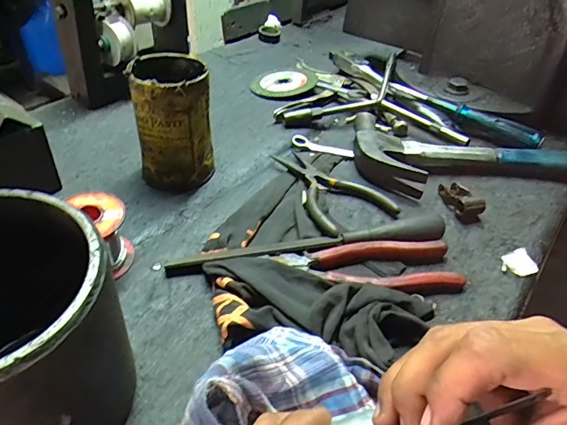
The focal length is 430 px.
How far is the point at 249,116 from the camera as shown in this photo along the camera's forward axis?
584 mm

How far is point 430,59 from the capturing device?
643mm

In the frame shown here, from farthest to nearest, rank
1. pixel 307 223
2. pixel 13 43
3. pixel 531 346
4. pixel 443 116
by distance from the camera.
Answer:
pixel 13 43, pixel 443 116, pixel 307 223, pixel 531 346

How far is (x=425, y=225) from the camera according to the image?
39.6 cm

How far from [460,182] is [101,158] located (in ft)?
1.299

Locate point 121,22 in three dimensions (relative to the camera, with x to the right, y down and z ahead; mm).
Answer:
(-201, -235, 536)

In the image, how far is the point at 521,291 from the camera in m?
0.369

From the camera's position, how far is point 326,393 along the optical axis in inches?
10.84

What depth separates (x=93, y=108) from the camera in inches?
22.21

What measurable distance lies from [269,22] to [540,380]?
32.74 inches

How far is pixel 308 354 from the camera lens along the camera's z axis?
28.1cm

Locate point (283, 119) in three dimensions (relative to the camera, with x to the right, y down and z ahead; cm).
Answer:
(0.0, -12.1, 56.1)

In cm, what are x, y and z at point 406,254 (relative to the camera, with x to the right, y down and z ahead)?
(11.0, 3.7, 38.9)

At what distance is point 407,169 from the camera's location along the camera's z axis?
17.54 inches

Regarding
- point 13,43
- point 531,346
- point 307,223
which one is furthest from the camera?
point 13,43

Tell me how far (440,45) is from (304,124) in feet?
0.764

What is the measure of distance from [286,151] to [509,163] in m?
0.253

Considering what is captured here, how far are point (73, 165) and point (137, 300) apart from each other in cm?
21.0

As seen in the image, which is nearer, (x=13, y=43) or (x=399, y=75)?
(x=399, y=75)

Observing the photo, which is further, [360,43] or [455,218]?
[360,43]

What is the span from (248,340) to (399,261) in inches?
6.36

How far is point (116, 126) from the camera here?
0.542 metres

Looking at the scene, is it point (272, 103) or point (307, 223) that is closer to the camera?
point (307, 223)
